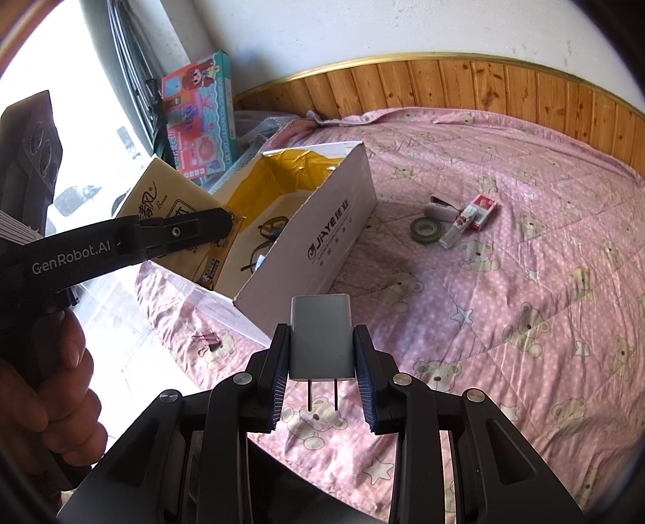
Which of the red-and-white packet at 482,204 or the bed at 524,282 is the shorter distance from the camera?

the bed

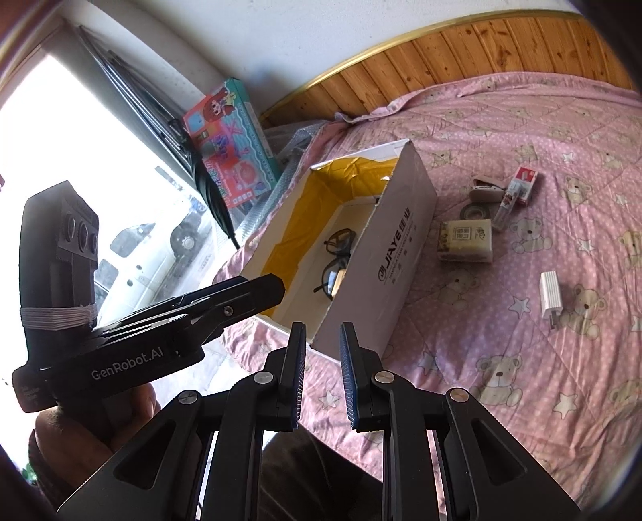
Which of the tissue pack at 466,240 or the toy carton at 230,140 is the shorter distance from the camera?

the tissue pack

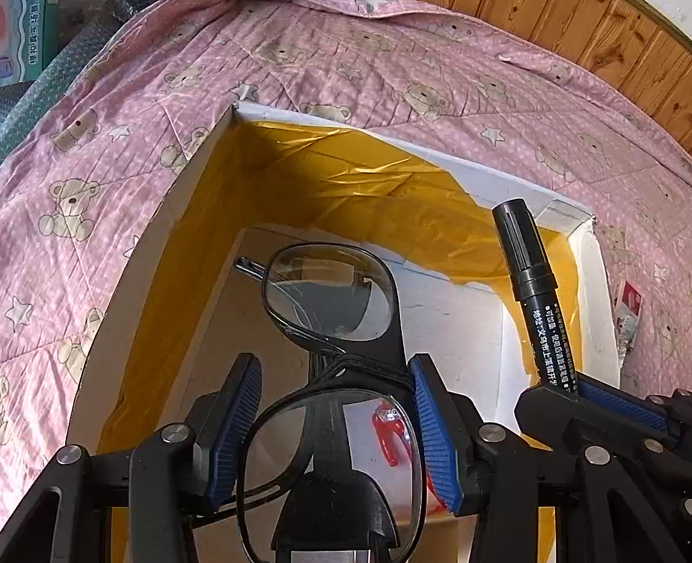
Which of the box at 140,279 or the spot at 78,124 is the shorter distance from the camera?

the box at 140,279

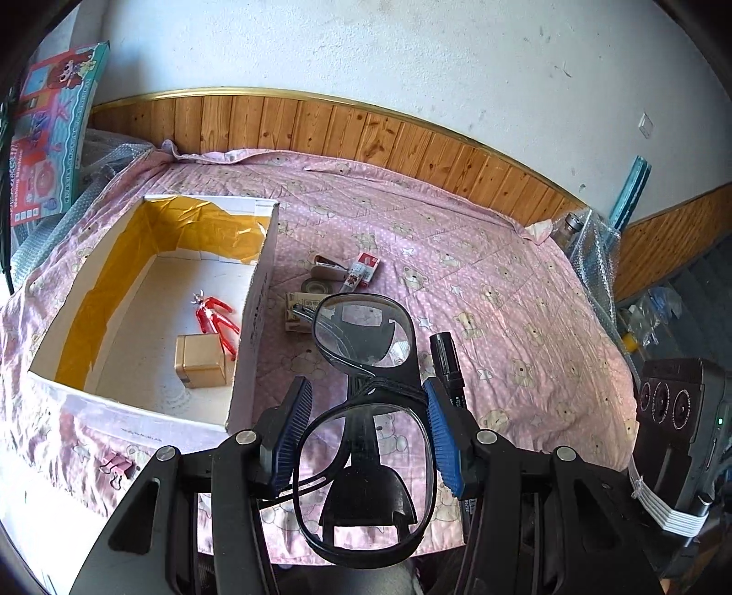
Which of the red-and-white pack at 362,270 or the gold block at 204,362 is the shorter distance from the camera?

the gold block

